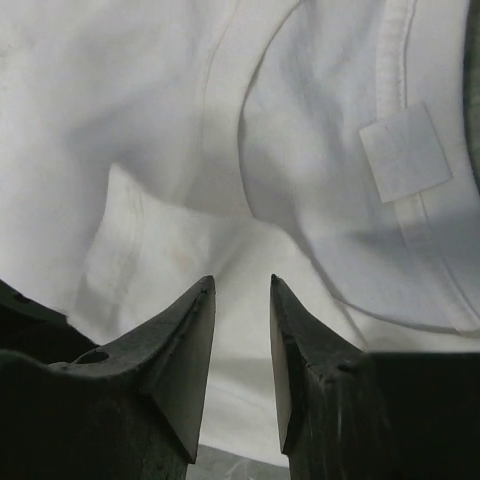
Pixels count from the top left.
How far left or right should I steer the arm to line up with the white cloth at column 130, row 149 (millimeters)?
66 mm to the left to line up with the white cloth at column 130, row 149.
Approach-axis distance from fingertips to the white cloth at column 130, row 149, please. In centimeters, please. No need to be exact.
Roughly 10 cm.
